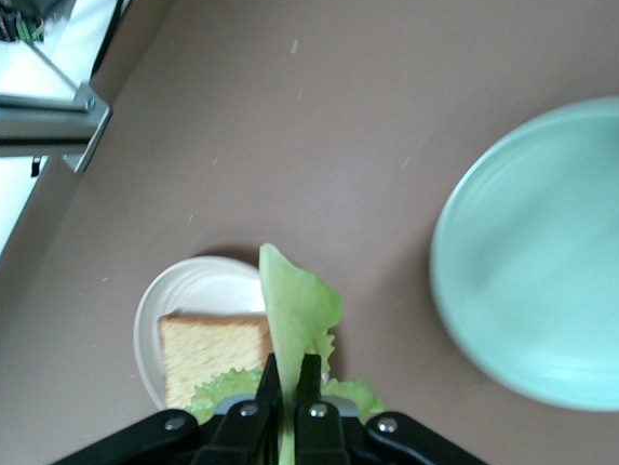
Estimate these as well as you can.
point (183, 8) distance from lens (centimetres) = 35
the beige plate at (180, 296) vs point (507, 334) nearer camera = point (507, 334)
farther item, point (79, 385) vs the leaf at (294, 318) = point (79, 385)
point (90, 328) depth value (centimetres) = 47
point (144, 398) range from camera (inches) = 18
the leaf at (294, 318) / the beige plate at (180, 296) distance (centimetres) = 27
